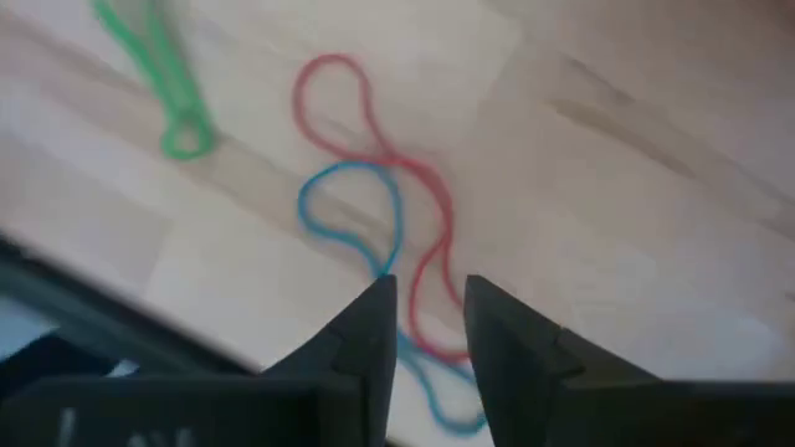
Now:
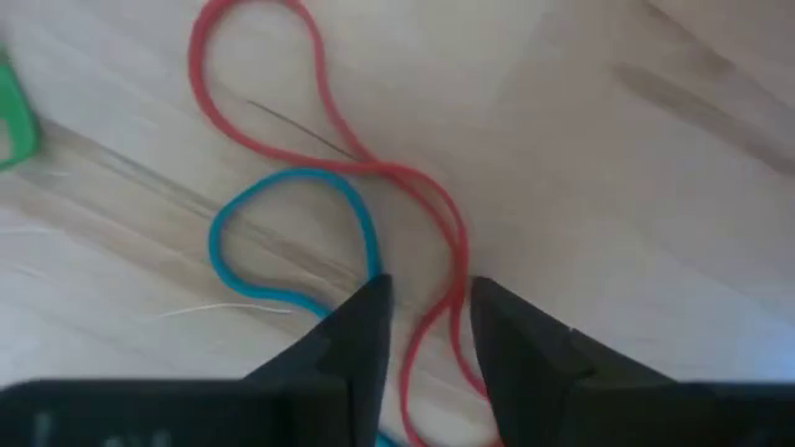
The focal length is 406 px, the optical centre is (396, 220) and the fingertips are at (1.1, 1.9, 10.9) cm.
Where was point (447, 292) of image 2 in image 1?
[440, 240]
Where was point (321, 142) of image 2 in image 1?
[366, 144]
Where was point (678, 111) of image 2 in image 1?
[601, 130]
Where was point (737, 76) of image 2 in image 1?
[638, 108]
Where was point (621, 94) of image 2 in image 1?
[558, 118]
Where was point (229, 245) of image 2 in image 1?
[310, 205]
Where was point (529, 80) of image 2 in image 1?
[495, 109]
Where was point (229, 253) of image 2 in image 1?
[310, 210]
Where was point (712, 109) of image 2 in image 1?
[622, 128]
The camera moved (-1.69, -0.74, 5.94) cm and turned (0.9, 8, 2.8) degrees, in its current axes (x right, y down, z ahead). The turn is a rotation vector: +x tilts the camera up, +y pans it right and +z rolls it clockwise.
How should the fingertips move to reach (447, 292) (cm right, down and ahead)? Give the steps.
In image 1: (440, 240)
Lens distortion: small
Without the rotation = (440, 240) rotated by (-0.9, -8, -2.8) degrees = (384, 245)
Shift in x = 384 − 447 = -63 px
Pixels from centre = 384 − 396 = -12 px
Depth = (focal length × move right − pixels from centre × move ahead) ÷ shift = (406 × (-1.69) − (-12) × 5.94) ÷ (-63) = (-686.14 − (-71.28)) ÷ (-63) = -614.86 ÷ (-63) = 9.8 cm
Right of the camera = (x − centre x) × depth ÷ focal length = (447 − 396) × 9.8 ÷ 406 = 1.2 cm
Down from the camera = (y − centre y) × depth ÷ focal length = (292 − 220) × 9.8 ÷ 406 = 1.7 cm
Offset = (right, down, depth) − fingertips = (1.2, 1.7, 9.8) − (1.1, 1.9, 10.9) = (0.1, -0.2, -1.1) cm
Between the fingers? yes
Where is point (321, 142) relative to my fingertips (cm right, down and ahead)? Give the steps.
In image 1: (366, 144)
Lens distortion: small
Without the rotation = (366, 144) rotated by (-0.9, -8, -2.8) degrees = (305, 152)
Shift in x = 305 − 321 = -16 px
Pixels from centre = 305 − 396 = -91 px
Depth = (focal length × move right − pixels from centre × move ahead) ÷ shift = (406 × (-1.69) − (-91) × 5.94) ÷ (-16) = (-686.14 − (-540.54)) ÷ (-16) = -145.6 ÷ (-16) = 9.1 cm
Right of the camera = (x − centre x) × depth ÷ focal length = (321 − 396) × 9.1 ÷ 406 = -1.7 cm
Down from the camera = (y − centre y) × depth ÷ focal length = (142 − 220) × 9.1 ÷ 406 = -1.7 cm
Offset = (right, down, depth) − fingertips = (-1.7, -1.7, 9.1) − (1.1, 1.9, 10.9) = (-2.8, -3.6, -1.8) cm
Between the fingers? no
